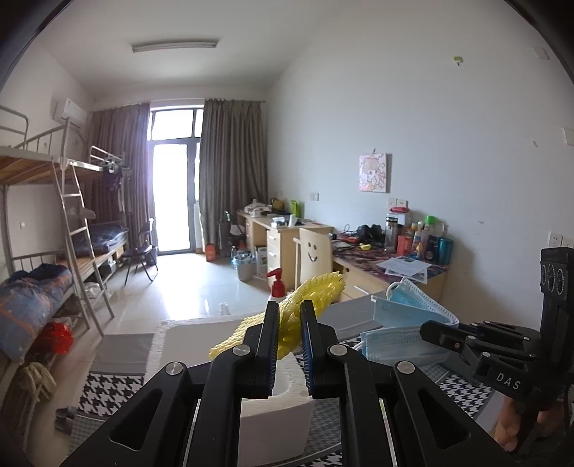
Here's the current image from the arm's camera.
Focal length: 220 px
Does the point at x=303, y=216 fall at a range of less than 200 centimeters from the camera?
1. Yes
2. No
2
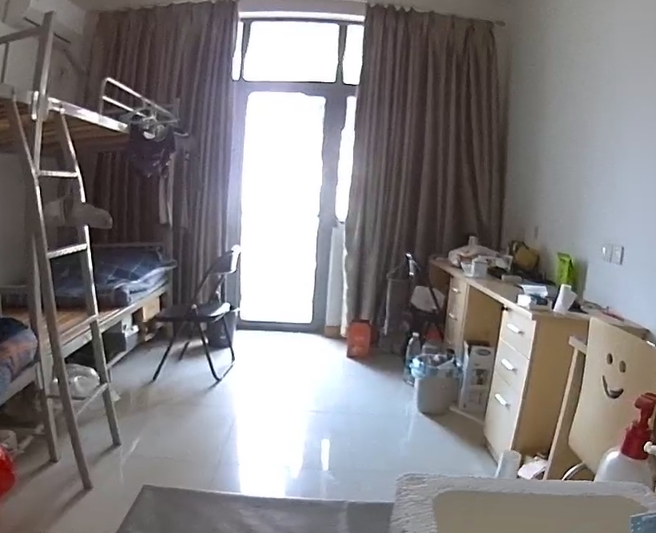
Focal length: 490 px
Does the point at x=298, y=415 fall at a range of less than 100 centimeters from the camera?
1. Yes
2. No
2
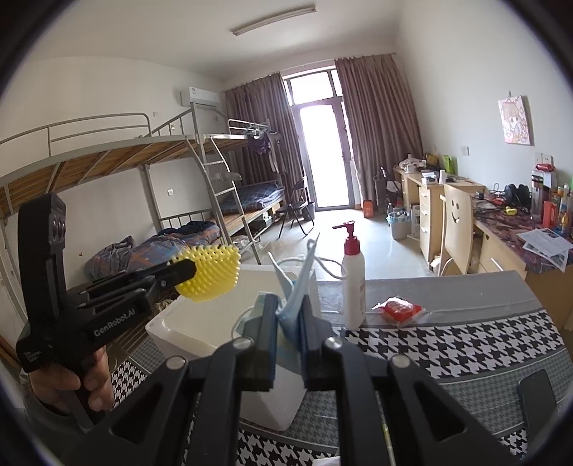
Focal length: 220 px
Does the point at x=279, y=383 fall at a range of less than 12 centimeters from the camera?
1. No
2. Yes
1
